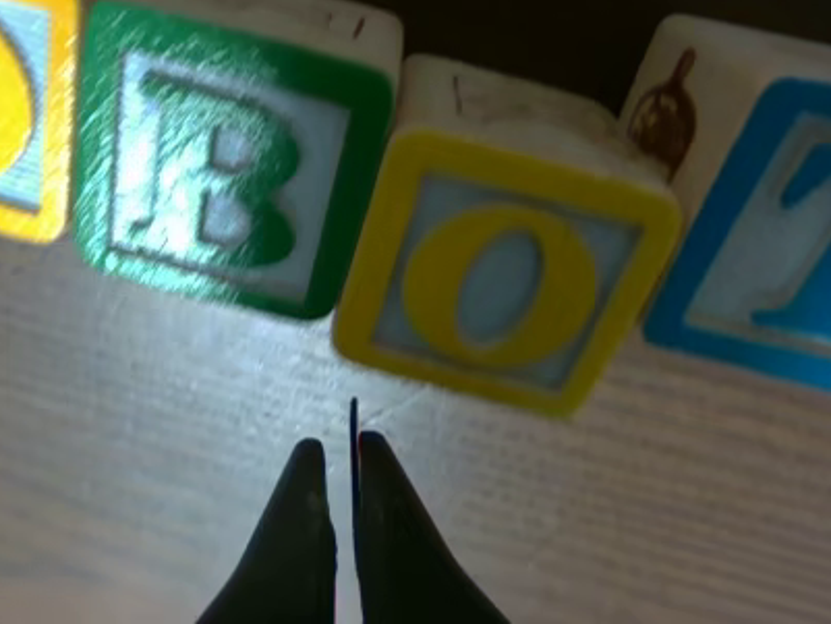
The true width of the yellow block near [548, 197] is 3 centimetres.
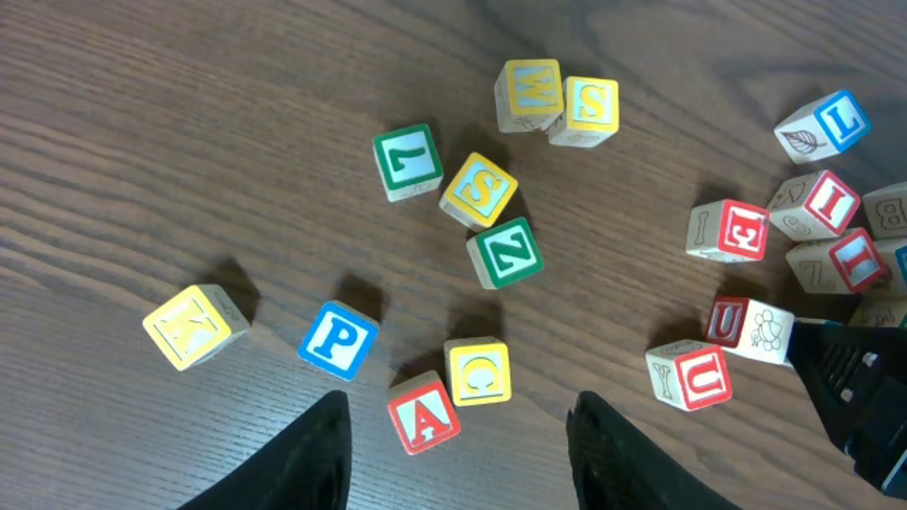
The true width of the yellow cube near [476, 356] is 3 centimetres.
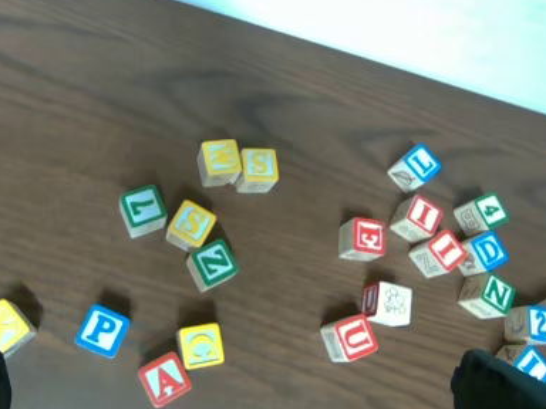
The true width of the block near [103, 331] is 3 centimetres.
